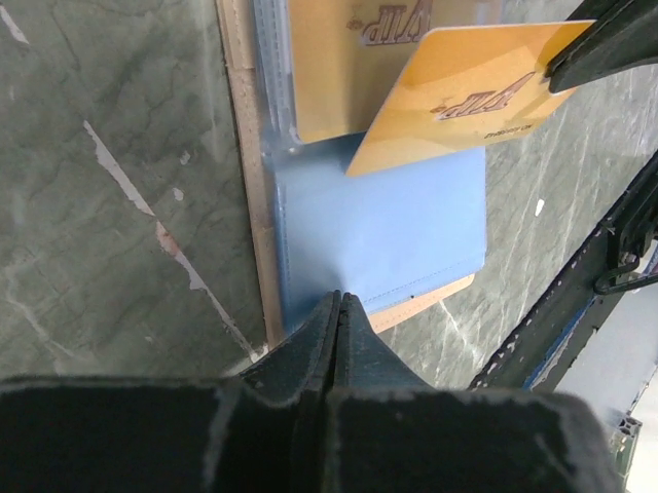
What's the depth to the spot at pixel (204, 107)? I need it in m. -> Somewhere near 0.110 metres.
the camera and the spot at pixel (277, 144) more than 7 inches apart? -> No
